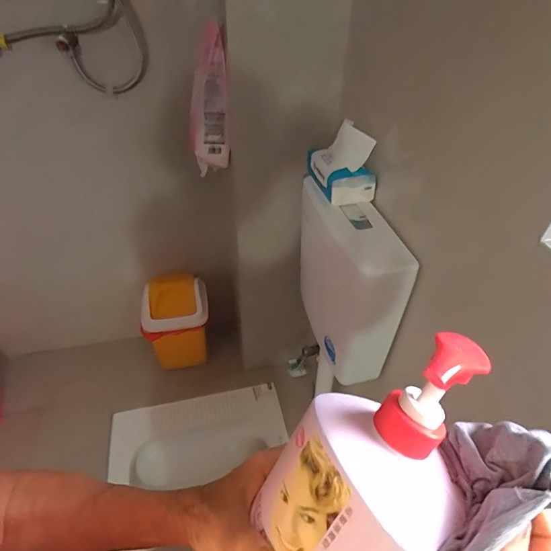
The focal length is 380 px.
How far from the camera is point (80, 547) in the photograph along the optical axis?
0.965 feet

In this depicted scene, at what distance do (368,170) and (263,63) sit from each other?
35.4cm

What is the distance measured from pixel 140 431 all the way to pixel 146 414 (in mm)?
56

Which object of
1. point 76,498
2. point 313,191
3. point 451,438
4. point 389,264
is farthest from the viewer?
point 313,191

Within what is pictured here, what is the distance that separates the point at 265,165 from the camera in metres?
0.966

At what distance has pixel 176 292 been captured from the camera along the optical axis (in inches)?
50.17

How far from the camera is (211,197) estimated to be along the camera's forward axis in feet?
5.180

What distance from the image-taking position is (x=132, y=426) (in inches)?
51.79

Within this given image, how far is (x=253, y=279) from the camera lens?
125.6cm

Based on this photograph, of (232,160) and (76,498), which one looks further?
(232,160)

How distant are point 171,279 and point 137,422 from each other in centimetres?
50.7

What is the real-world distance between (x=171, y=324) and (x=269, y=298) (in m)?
0.335

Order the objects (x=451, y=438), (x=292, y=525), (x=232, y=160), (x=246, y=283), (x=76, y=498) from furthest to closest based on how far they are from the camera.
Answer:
(x=246, y=283), (x=232, y=160), (x=76, y=498), (x=451, y=438), (x=292, y=525)

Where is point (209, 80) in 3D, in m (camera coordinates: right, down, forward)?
(-0.143, -0.426, 0.838)

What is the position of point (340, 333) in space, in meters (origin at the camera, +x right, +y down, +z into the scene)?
(0.140, 0.126, 0.829)

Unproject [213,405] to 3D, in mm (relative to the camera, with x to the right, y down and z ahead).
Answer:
(-222, 464, 1365)

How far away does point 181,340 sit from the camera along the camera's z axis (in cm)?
139.6

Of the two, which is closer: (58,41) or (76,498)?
(76,498)

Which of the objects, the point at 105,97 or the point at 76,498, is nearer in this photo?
the point at 76,498

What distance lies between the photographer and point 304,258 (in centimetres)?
90.9

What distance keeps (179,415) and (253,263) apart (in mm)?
617

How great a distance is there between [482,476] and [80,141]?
132.0 centimetres

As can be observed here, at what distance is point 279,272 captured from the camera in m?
1.218
